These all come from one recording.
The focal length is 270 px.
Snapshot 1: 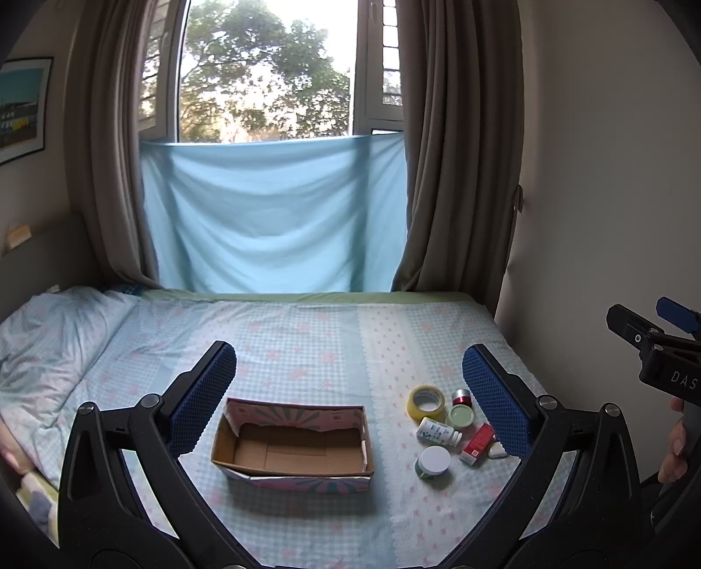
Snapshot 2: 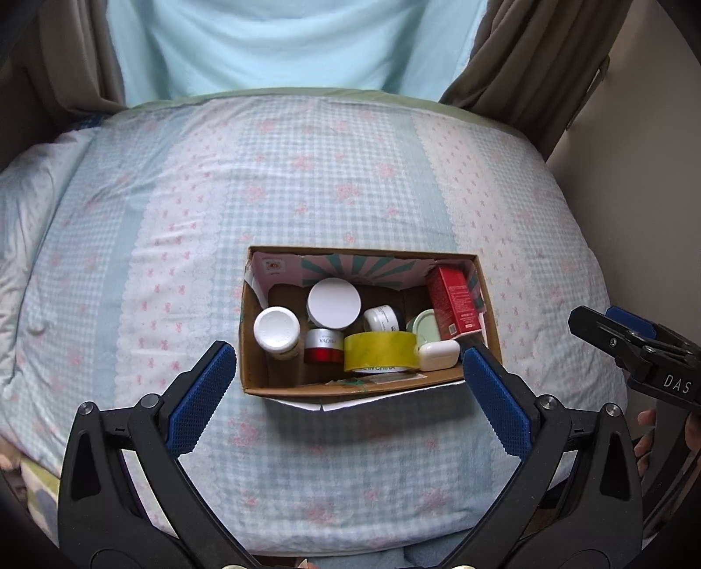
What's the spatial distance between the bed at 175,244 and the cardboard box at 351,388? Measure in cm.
37.3
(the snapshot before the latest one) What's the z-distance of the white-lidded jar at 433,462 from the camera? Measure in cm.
44.3
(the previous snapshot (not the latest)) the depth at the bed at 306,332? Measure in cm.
89.7
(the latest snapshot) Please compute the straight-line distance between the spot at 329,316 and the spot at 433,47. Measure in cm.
99.2
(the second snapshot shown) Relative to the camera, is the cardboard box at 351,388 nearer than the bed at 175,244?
yes
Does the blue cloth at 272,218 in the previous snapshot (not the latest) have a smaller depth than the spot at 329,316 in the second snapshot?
no
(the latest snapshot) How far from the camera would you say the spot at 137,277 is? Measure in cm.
36.2
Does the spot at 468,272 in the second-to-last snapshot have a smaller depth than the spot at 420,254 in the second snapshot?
no
